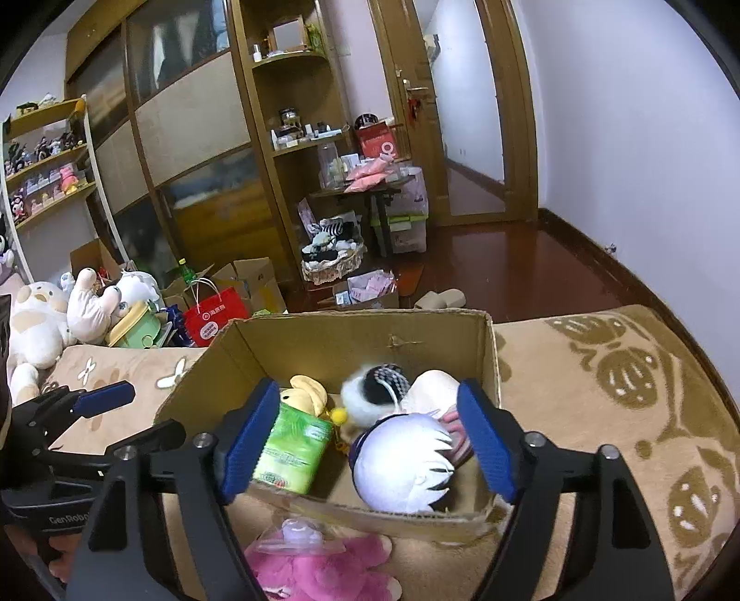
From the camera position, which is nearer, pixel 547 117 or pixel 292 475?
pixel 292 475

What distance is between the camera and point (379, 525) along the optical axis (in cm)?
12.8

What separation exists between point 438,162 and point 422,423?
175.6cm

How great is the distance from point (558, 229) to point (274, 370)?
187.3 centimetres

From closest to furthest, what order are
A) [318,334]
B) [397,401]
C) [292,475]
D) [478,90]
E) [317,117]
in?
1. [292,475]
2. [397,401]
3. [318,334]
4. [317,117]
5. [478,90]

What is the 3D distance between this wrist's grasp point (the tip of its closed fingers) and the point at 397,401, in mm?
100

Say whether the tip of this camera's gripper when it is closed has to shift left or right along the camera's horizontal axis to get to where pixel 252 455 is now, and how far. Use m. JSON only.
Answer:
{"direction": "left", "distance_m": 0.039}

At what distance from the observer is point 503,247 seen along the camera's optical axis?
149.9 cm

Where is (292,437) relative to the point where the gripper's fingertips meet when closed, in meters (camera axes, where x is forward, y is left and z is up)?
(0.064, 0.059, -0.061)

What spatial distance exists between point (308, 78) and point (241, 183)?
0.618 metres

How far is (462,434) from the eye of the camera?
0.614 feet

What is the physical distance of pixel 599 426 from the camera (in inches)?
7.16

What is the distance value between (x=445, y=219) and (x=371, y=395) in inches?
69.43

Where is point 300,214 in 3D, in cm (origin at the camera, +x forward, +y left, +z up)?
(130.2, 32.8, 44.6)

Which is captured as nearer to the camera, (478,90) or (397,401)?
(397,401)

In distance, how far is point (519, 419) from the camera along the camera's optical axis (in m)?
0.222

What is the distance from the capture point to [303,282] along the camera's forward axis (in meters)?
1.375

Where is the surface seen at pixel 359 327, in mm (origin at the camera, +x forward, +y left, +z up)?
(234, 8, -16)

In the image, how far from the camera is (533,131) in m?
1.351

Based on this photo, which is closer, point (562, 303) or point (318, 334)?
point (318, 334)

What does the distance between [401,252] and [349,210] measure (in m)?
0.355

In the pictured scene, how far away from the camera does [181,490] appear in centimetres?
4.9

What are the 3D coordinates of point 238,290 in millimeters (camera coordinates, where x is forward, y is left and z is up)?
(1045, 513, 65)

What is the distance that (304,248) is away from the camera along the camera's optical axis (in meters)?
1.317

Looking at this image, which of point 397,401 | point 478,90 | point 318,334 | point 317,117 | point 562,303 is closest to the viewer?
point 397,401

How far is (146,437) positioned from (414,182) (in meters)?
1.382

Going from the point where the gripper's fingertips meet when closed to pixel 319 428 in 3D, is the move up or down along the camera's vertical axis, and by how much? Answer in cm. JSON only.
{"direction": "down", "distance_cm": 5.6}
